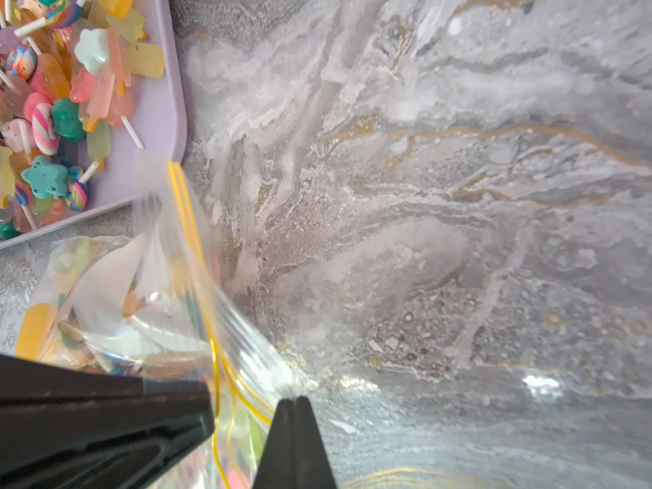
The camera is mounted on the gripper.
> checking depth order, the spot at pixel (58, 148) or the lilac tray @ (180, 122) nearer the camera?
The lilac tray @ (180, 122)
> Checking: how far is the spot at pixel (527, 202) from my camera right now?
11.3 centimetres
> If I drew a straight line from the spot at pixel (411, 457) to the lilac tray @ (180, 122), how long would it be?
17.6 centimetres
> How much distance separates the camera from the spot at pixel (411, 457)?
12.9 centimetres
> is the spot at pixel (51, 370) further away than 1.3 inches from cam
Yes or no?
Yes
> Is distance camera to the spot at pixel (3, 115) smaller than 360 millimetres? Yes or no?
Yes
